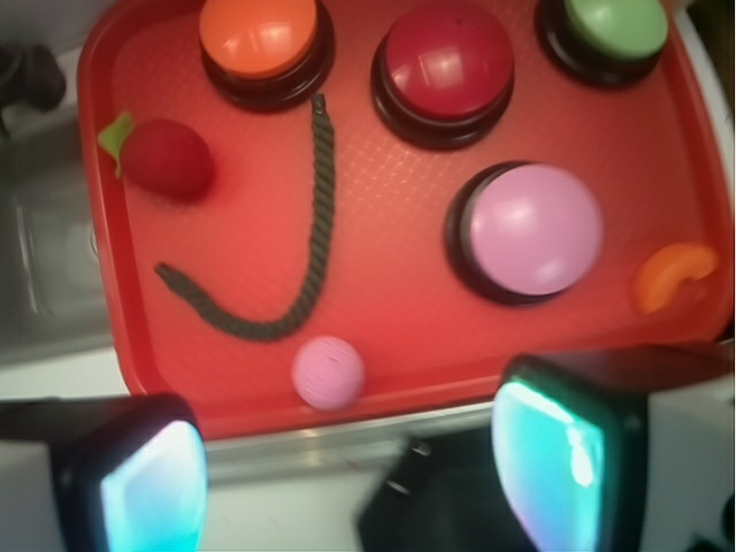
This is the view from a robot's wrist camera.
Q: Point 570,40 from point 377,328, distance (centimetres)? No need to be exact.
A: 22
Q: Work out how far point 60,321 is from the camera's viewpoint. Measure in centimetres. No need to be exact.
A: 25
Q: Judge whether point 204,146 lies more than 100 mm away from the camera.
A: Yes.
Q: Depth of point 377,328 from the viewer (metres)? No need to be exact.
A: 0.24
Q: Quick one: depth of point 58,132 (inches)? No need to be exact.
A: 10
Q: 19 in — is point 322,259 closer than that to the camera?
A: Yes.
